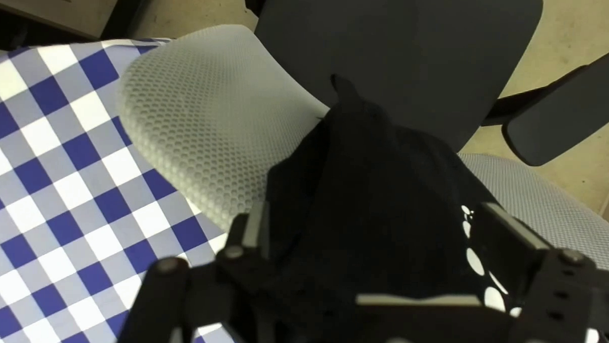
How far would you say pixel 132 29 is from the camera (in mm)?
1207

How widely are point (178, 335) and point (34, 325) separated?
649mm

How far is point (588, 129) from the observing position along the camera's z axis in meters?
0.656

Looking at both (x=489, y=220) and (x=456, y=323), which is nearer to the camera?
(x=456, y=323)

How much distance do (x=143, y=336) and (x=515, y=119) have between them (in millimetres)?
716

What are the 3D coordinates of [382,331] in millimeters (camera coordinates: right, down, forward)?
(16, 33, 76)

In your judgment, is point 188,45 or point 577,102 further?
point 577,102

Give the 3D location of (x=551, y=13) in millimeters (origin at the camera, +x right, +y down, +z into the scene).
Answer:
(931, -596, 1413)

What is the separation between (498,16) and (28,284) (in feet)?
3.154

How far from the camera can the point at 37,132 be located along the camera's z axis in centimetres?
51.2

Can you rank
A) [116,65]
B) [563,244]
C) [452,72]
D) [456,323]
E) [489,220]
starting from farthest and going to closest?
[452,72], [116,65], [563,244], [489,220], [456,323]

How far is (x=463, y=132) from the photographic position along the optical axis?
32.40 inches

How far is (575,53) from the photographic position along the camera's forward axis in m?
1.447

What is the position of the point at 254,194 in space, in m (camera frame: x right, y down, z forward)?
(-0.026, 0.012, 0.188)

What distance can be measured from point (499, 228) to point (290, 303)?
0.095 metres

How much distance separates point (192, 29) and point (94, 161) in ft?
2.719

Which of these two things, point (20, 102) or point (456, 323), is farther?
point (20, 102)

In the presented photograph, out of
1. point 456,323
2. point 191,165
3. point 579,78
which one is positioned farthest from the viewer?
point 579,78

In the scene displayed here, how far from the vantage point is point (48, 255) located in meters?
0.545

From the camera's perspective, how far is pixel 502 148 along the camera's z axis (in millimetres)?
1383

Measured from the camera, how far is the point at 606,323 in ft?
0.380

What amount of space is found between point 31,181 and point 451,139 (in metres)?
0.779

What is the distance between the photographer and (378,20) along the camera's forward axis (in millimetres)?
731
